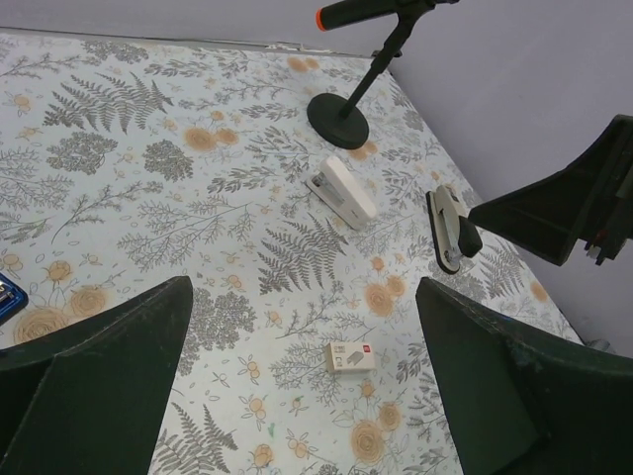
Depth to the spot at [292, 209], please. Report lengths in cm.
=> 51.8 centimeters
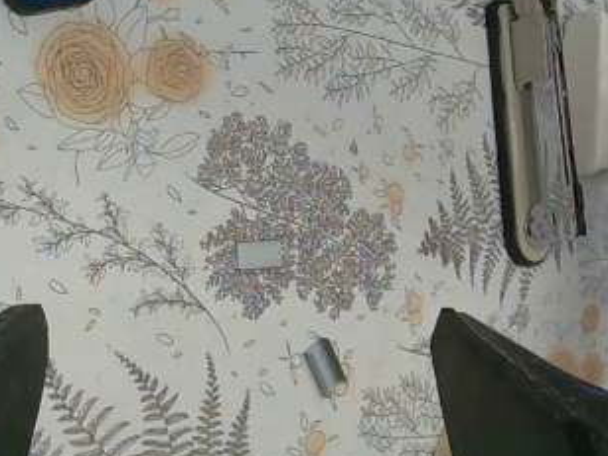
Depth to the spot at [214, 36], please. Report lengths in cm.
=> 33.0 centimeters
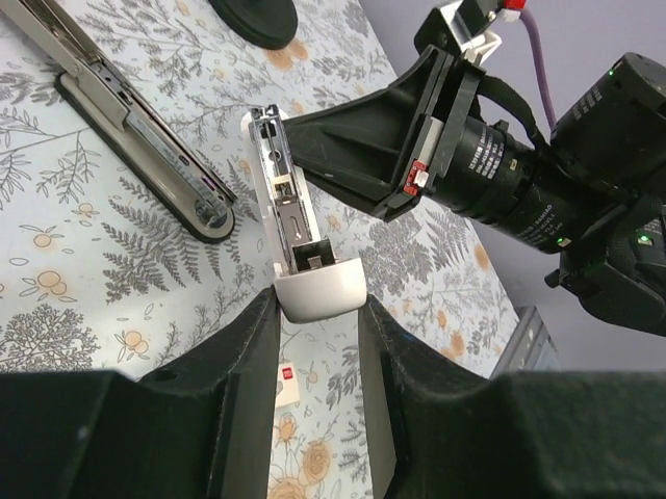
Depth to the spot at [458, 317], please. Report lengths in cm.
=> 52.8 centimeters
